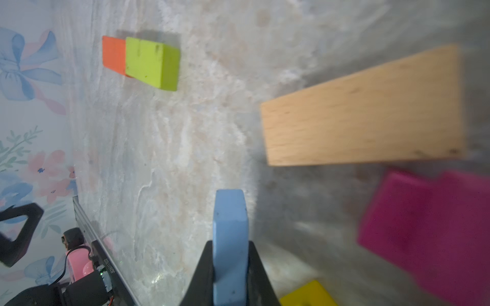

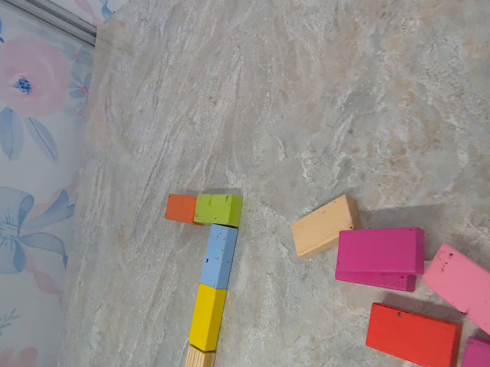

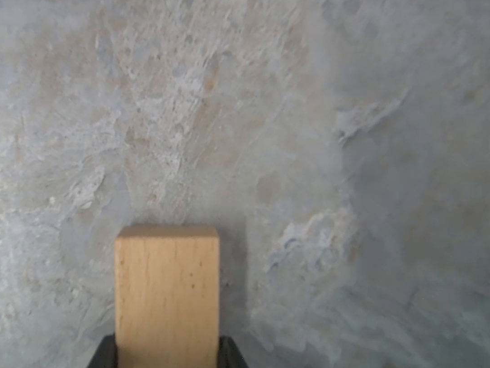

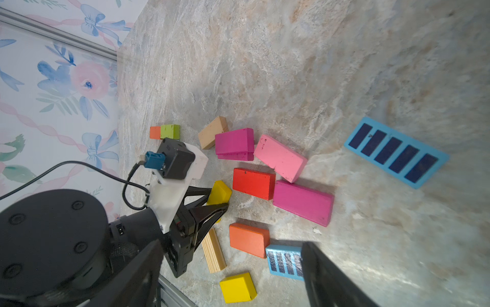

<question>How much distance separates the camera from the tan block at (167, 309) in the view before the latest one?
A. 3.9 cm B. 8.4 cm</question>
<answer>B. 8.4 cm</answer>
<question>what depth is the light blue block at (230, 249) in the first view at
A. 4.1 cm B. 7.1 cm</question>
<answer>B. 7.1 cm</answer>
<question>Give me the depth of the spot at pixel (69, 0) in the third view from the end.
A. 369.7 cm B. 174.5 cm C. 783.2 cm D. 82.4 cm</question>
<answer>D. 82.4 cm</answer>
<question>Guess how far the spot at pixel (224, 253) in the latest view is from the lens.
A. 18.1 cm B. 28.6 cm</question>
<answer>B. 28.6 cm</answer>
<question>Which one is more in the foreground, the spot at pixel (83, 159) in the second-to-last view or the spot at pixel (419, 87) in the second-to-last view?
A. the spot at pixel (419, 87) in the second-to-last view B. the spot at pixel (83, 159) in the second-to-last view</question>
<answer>B. the spot at pixel (83, 159) in the second-to-last view</answer>
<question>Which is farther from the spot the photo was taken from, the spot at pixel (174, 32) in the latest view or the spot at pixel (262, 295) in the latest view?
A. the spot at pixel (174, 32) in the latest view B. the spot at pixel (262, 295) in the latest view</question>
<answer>A. the spot at pixel (174, 32) in the latest view</answer>
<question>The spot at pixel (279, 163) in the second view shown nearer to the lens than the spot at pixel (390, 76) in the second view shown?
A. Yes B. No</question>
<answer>B. No</answer>
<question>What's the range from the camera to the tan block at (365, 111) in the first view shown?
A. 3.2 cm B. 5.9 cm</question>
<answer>B. 5.9 cm</answer>
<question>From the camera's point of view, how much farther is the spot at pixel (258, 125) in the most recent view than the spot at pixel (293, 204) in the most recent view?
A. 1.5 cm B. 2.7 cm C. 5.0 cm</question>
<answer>C. 5.0 cm</answer>
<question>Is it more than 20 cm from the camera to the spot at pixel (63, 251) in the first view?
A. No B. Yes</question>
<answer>B. Yes</answer>
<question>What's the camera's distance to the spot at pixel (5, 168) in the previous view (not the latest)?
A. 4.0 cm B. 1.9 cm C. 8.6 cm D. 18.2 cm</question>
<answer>C. 8.6 cm</answer>
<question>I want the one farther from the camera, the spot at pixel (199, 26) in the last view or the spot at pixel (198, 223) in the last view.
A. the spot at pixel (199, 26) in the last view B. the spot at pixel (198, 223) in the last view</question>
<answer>A. the spot at pixel (199, 26) in the last view</answer>
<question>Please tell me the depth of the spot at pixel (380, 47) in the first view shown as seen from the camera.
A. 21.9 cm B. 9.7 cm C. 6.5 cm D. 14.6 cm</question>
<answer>C. 6.5 cm</answer>
